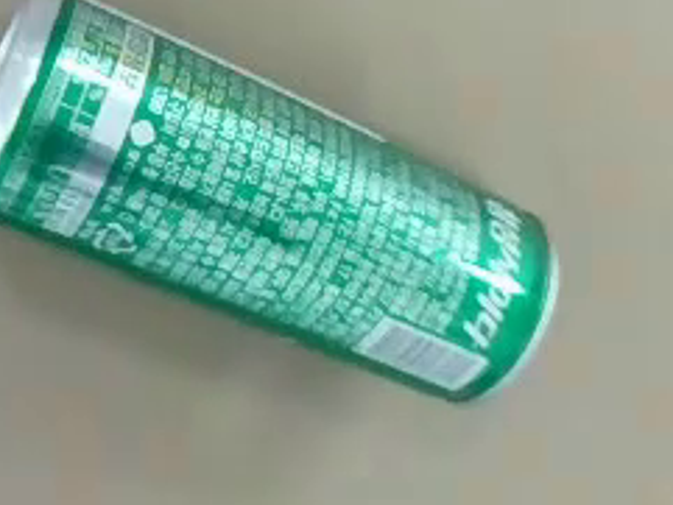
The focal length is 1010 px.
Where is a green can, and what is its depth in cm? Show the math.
Location: (261, 196)
Edge pixels: (216, 308), (308, 102)
Apparent size = sqrt((308 - 216)**2 + (308 - 102)**2) = 226 px
Real size ~ 4.8 cm
Depth = focal length * real size / apparent size = 1010 * 4.8 / 226 = 21.5 cm
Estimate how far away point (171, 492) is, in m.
0.277
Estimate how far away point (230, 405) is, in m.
0.271
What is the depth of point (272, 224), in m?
0.205
